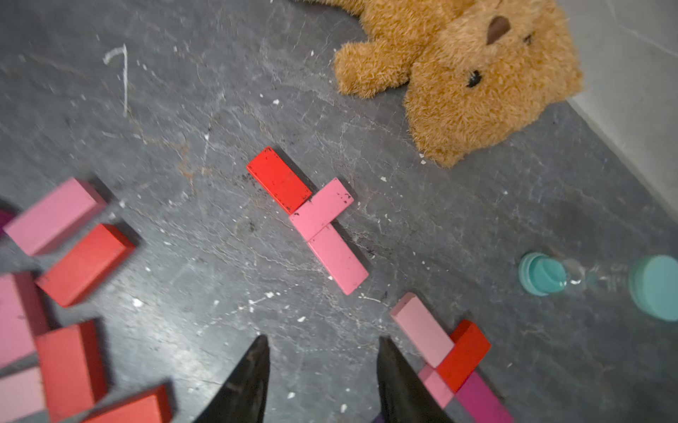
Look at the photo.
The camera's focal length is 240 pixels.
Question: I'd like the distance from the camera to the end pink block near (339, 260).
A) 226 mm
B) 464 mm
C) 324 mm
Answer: A

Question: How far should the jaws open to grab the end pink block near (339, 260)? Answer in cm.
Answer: 2.9 cm

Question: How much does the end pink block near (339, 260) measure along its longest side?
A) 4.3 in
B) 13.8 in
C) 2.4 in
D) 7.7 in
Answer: C

